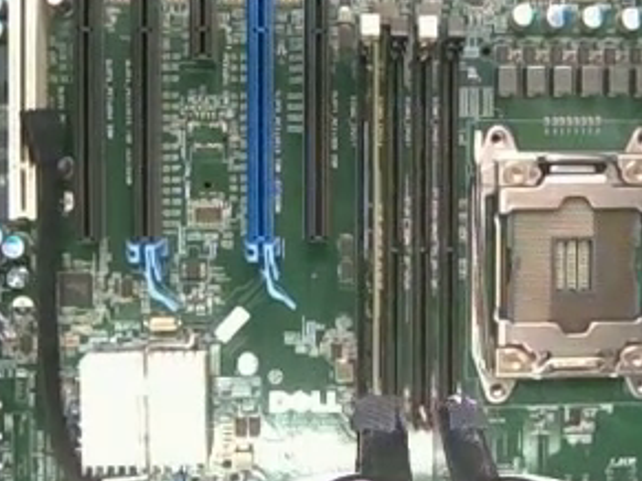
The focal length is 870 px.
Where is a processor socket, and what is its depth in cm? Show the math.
Pixel: (572, 228)
Edge pixels: (570, 154), (573, 377)
Apparent size = sqrt((573 - 570)**2 + (377 - 154)**2) = 223 px
Physical size ~ 8.3 cm
Depth = focal length * physical size / apparent size = 870 * 8.3 / 223 = 32.4 cm
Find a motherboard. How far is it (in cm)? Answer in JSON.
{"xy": [384, 120], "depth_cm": 31.9}
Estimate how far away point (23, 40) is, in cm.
29.8
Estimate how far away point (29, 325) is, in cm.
31.3
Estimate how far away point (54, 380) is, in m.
0.31
